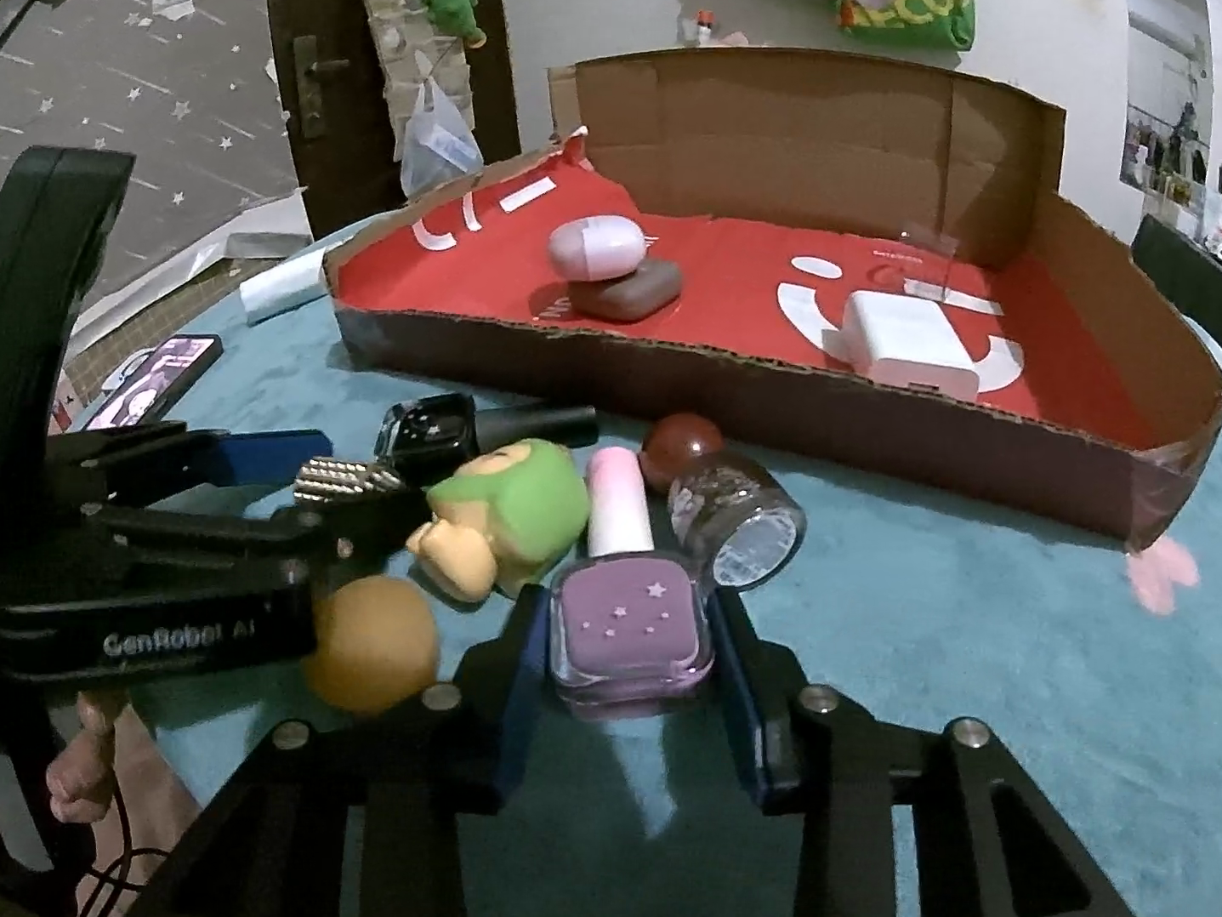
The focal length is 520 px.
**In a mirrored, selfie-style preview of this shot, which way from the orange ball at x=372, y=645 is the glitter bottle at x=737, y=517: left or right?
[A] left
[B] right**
[A]

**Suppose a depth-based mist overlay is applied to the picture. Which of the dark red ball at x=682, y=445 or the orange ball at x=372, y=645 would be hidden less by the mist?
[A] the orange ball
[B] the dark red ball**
[A]

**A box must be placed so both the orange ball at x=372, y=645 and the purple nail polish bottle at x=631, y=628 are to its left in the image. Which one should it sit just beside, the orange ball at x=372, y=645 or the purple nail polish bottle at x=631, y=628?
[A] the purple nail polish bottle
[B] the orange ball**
[A]

